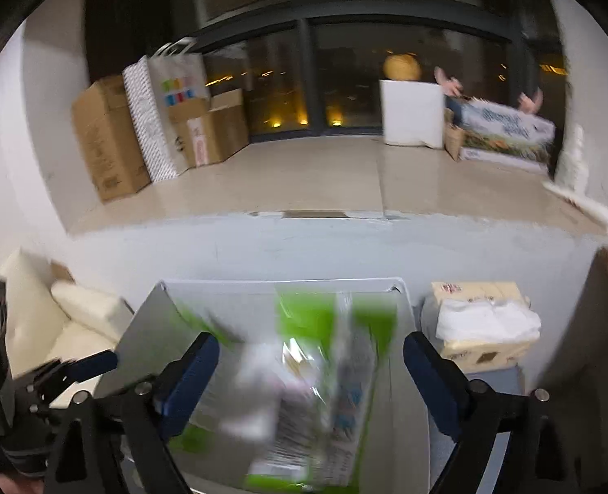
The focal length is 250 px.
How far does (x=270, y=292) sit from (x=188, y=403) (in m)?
0.183

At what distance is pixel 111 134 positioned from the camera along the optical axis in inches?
19.90

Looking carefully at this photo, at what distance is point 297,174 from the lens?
0.476m

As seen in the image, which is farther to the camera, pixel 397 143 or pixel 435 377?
pixel 397 143

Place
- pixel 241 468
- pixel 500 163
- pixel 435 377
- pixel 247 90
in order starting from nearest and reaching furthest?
pixel 435 377 → pixel 241 468 → pixel 500 163 → pixel 247 90

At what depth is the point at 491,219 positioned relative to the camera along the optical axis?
0.280m

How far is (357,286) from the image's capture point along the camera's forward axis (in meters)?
0.240

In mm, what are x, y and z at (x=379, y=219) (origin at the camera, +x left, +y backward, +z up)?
(-99, -322, 38)

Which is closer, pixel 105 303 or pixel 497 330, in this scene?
pixel 497 330

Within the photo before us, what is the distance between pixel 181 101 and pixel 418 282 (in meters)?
0.816

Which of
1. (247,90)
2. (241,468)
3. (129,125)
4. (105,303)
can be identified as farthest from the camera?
(247,90)

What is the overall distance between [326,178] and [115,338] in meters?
0.829

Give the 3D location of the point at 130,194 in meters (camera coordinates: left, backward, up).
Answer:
(0.533, -0.631, 0.171)

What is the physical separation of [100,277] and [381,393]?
0.837 meters

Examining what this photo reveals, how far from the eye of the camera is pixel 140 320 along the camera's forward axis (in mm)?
236

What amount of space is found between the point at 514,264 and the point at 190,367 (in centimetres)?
43.9

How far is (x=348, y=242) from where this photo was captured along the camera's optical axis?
1.152 feet

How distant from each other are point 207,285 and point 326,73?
74.5cm

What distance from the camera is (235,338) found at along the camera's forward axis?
1.031ft

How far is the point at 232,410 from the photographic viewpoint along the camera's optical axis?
237 mm

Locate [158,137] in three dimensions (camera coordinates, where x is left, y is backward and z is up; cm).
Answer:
(41.8, -58.6, 32.2)

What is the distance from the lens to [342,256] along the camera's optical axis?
368 mm

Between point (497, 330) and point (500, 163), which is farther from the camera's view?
point (500, 163)
